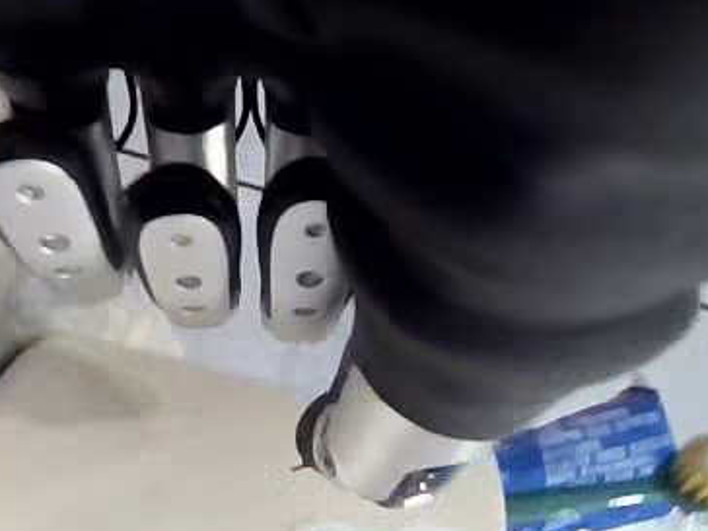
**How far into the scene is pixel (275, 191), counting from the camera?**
3.6 in

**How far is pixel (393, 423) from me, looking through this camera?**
3.7 in

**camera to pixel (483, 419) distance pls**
3.4 in

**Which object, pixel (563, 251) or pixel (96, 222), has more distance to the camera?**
Pixel (96, 222)

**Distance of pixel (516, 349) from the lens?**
3.0 in

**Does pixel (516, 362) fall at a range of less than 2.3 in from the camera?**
No

